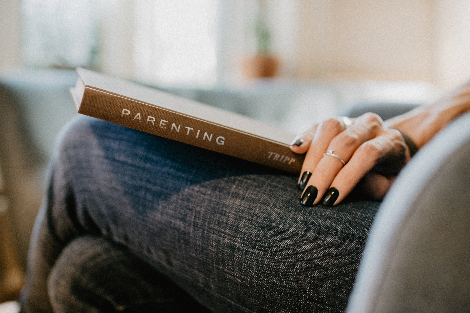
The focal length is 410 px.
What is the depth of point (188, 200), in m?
0.376
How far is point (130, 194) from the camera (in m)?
0.421
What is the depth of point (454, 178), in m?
0.205
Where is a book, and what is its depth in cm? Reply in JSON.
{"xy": [184, 120], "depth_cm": 33.3}
